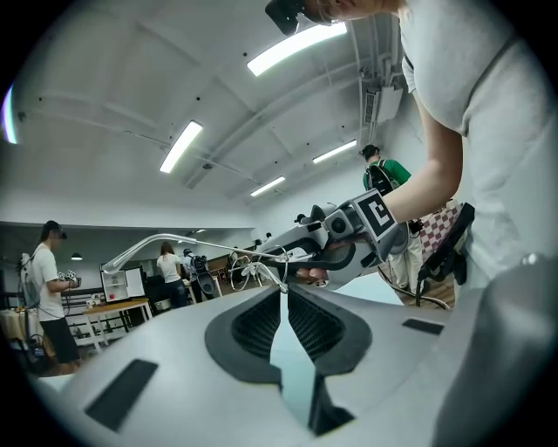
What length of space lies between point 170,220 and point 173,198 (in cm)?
60.3

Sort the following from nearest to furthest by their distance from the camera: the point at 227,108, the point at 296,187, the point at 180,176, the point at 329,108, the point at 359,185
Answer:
1. the point at 227,108
2. the point at 329,108
3. the point at 180,176
4. the point at 359,185
5. the point at 296,187

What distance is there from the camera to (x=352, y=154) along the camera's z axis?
3.809m

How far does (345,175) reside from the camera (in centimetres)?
395.4

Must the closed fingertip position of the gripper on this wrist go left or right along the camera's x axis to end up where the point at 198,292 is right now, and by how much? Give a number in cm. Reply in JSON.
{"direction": "left", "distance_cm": 168.3}

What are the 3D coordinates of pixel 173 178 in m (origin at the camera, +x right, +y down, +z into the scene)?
(-2.919, -1.154, 2.905)

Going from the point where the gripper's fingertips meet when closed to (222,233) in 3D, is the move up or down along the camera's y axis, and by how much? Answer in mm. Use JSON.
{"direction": "down", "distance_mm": 475}

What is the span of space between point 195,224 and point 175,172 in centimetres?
150.0

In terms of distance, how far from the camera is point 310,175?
14.910ft

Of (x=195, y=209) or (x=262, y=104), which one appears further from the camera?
(x=195, y=209)

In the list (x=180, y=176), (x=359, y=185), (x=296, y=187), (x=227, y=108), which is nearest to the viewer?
(x=227, y=108)

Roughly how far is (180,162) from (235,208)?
8.159ft

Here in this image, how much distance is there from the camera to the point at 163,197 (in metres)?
2.603

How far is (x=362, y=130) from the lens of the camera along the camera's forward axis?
288.2 centimetres

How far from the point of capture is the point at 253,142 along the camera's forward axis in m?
2.901

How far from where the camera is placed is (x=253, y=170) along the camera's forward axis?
3.879 m

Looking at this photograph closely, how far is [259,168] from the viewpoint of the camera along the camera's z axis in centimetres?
385.1

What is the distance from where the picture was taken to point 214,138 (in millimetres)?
2445

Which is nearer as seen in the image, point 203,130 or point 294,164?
point 203,130

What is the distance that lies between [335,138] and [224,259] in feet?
20.369

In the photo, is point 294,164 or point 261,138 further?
point 294,164

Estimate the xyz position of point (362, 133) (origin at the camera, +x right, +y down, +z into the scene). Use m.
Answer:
(2.314, -2.518, 3.009)

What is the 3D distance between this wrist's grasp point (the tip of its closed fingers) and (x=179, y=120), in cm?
316.2

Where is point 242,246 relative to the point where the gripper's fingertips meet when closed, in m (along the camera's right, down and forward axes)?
(-1.546, 0.973, 4.972)

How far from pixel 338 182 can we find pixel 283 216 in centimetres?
227.0

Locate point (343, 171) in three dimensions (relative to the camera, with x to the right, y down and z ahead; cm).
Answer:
(207.5, -164.1, 398.5)

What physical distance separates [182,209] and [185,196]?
40.3 cm
